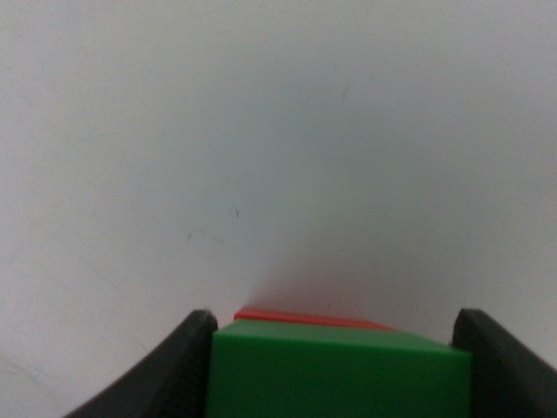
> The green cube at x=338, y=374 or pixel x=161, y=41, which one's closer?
the green cube at x=338, y=374
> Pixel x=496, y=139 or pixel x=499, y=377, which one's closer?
pixel x=499, y=377
